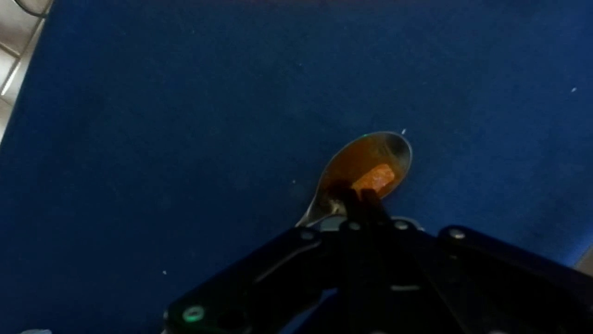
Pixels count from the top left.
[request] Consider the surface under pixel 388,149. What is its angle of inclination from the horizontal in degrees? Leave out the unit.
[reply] 20
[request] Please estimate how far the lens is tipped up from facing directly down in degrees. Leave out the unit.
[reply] 5
